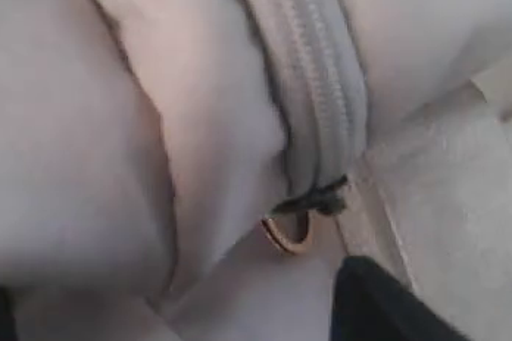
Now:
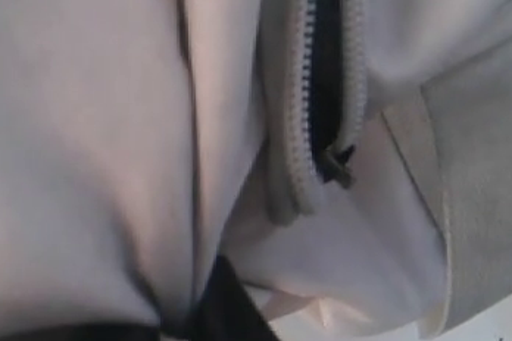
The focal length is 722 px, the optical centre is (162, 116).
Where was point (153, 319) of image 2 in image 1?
on the gripper
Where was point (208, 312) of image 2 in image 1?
on the gripper
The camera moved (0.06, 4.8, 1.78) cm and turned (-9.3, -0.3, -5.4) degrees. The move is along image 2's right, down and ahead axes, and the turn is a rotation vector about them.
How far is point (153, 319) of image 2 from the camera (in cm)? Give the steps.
Same point in image 1: it moves with the camera, so can't triangulate
Depth by eye: about 9.4 cm
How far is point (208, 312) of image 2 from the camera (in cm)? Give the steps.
Same point in image 1: it moves with the camera, so can't triangulate
Depth by eye: about 9.6 cm
